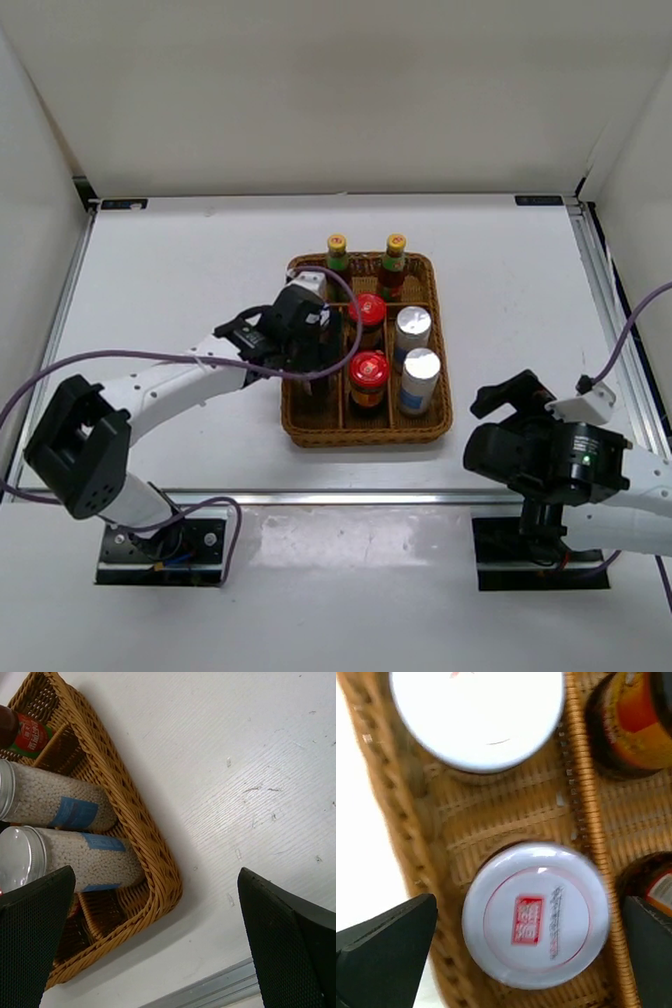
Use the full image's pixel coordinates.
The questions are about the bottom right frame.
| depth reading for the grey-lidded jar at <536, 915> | 13.7 cm |
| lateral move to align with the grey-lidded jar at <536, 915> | right: 0.4 cm |
